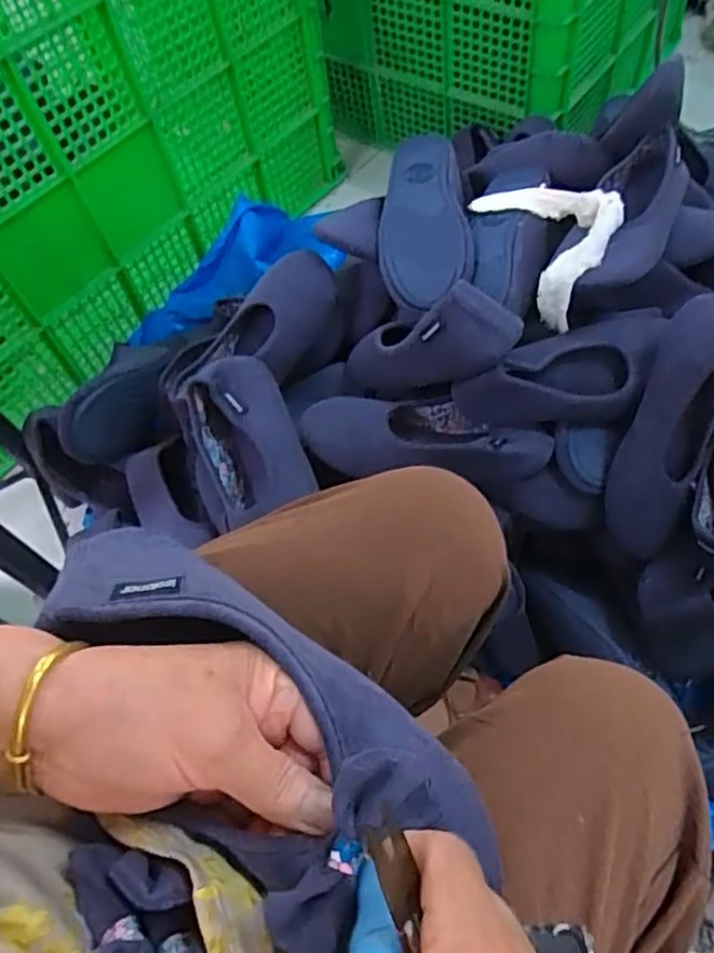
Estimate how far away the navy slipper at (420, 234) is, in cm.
73.9
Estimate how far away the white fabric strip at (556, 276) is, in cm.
71.2
